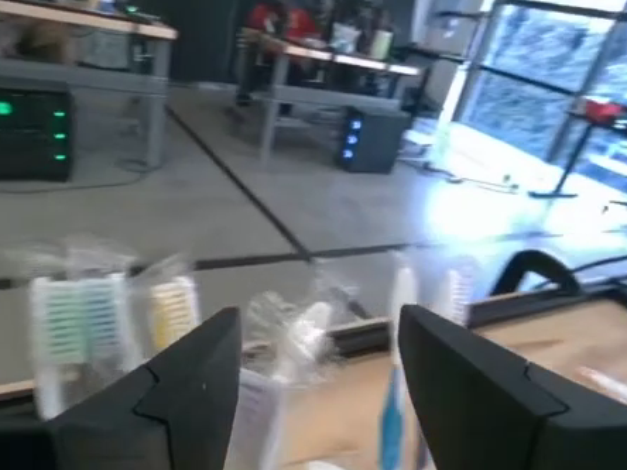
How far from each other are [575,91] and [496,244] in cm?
235.2

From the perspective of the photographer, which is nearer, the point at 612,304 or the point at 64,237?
the point at 612,304

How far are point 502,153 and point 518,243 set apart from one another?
6.662 feet

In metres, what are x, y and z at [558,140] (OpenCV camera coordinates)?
(2.386, -0.921, 4.613)

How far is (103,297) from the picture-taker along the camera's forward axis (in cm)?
15.9

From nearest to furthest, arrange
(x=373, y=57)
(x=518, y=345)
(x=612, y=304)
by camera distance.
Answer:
(x=518, y=345), (x=612, y=304), (x=373, y=57)

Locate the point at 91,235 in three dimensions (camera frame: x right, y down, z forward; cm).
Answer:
(-105.1, 0.0, 209.1)

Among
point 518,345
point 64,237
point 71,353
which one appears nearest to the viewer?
point 71,353

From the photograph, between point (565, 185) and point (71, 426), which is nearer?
point (71, 426)

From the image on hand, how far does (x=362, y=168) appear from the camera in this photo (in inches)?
150.54

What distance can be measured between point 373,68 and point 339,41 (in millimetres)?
344

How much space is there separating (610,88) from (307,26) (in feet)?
9.21

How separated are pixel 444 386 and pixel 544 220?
3.93m

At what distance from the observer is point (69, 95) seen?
2.33 m

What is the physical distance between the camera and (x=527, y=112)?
4873 mm

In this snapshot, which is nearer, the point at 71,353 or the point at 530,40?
the point at 71,353

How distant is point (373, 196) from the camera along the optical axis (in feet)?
11.16

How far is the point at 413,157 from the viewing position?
14.470 ft

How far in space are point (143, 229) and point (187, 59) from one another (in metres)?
2.86

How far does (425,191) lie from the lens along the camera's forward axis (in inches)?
149.48

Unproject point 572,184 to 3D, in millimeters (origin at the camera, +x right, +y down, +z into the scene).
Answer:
(2407, -471, 4400)

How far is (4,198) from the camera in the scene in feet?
7.20

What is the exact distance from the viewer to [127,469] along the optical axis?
43 millimetres
